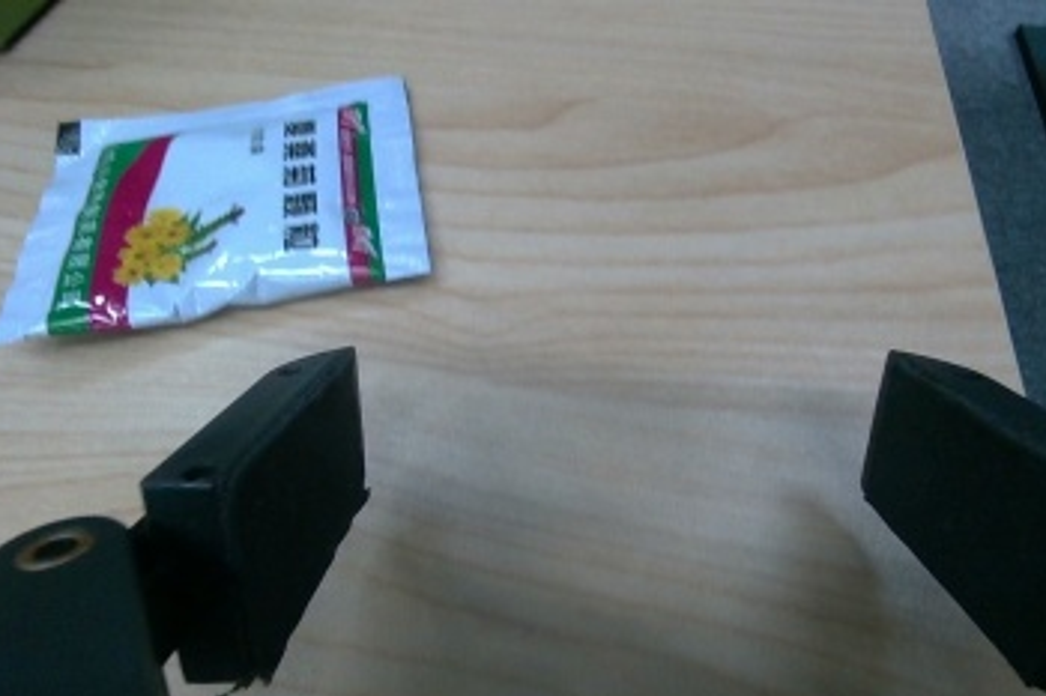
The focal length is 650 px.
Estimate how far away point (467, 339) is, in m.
0.128
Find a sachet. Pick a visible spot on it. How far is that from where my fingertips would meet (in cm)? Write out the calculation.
Where the fingertips would meet: pixel (600, 395), depth ~ 11.2 cm
Sachet: pixel (222, 210), depth ~ 13.7 cm
Forward = object depth - fingertip depth = 13.7 - 11.2 = 2.5 cm
Right of the fingertips ~ -7.8 cm
Down from the fingertips ~ -3.8 cm
Distance = sqrt(forward**2 + right**2 + down**2) = sqrt(2.5**2 + (-7.8)**2 + (-3.8)**2) = 9.0 cm
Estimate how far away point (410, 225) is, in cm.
13.9
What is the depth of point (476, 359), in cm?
12.6
